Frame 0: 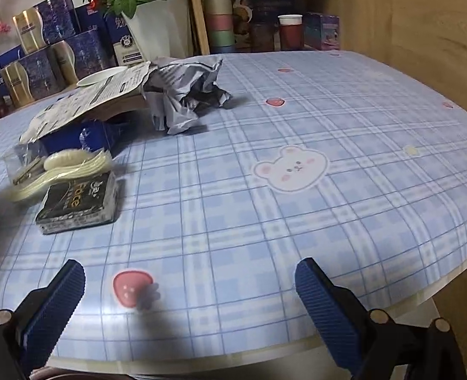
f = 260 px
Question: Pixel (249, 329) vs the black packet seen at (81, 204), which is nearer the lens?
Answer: Pixel (249, 329)

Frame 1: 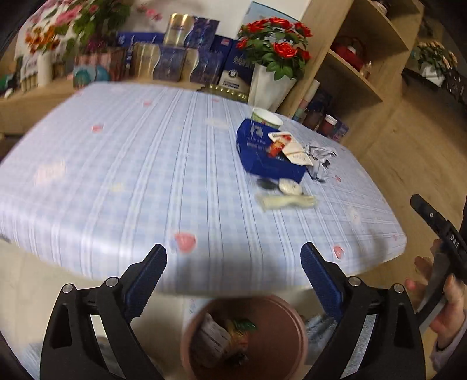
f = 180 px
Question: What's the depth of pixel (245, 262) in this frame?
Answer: Around 20.4 cm

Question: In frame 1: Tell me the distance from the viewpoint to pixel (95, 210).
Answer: Around 17.3 cm

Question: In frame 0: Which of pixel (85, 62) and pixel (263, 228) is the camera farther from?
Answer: Pixel (85, 62)

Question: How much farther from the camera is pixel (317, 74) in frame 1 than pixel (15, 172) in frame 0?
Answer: 56.7 cm

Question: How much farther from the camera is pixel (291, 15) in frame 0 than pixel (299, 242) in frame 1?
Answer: 32.5 cm

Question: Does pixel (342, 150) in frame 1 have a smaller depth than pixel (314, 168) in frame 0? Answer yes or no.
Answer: No

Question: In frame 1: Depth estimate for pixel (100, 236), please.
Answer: Around 15.7 cm

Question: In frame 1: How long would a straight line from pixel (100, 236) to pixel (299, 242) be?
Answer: Around 26.7 cm

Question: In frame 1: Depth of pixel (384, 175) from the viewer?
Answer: Around 65.8 cm

